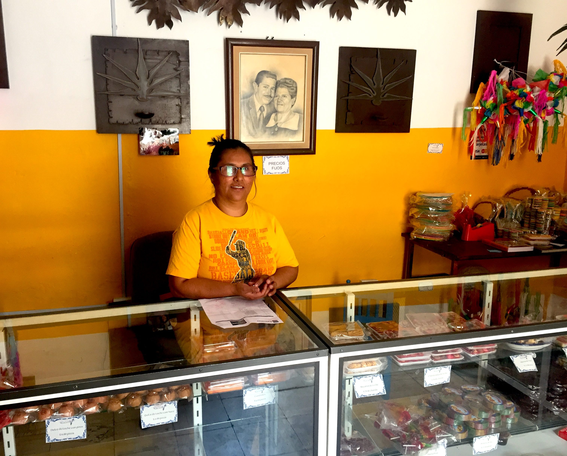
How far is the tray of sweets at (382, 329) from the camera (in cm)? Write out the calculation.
Edges: (367, 326), (398, 324)
Actual span ≈ 9.7 cm
Span in pixels = √((398 − 367)² + (326 − 324)²) = 31 px
Focal length ≈ 520 px
Distance = focal length × actual span / span in pixels = 520 × 9.7 / 31 = 162.7 cm
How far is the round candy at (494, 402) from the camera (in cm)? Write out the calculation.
Edges: (483, 401), (503, 401)
Actual span ≈ 7.6 cm
Span in pixels = 503 − 483 = 20 px
Distance = focal length × actual span / span in pixels = 520 × 7.6 / 20 = 197.6 cm
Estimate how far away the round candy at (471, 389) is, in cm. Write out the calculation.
Edges: (460, 389), (481, 388)
Actual span ≈ 8.0 cm
Span in pixels = √((481 − 460)² + (389 − 388)²) = 21 px
Distance = focal length × actual span / span in pixels = 520 × 8.0 / 21 = 198.1 cm
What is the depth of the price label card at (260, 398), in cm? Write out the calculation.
Edges: (243, 399), (276, 393)
Actual span ≈ 10.0 cm
Span in pixels = √((276 − 243)² + (399 − 393)²) = 34 px
Distance = focal length × actual span / span in pixels = 520 × 10.0 / 34 = 152.9 cm
